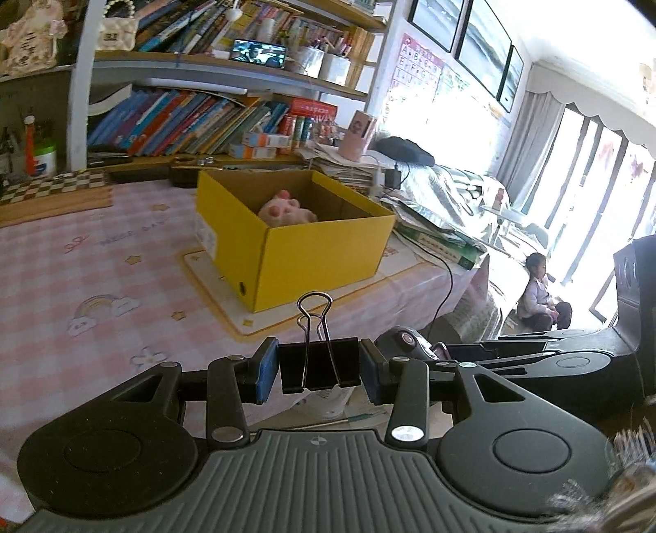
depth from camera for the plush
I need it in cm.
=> 51 cm.
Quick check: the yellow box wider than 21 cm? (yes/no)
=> Yes.
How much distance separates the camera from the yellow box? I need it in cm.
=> 34 cm.
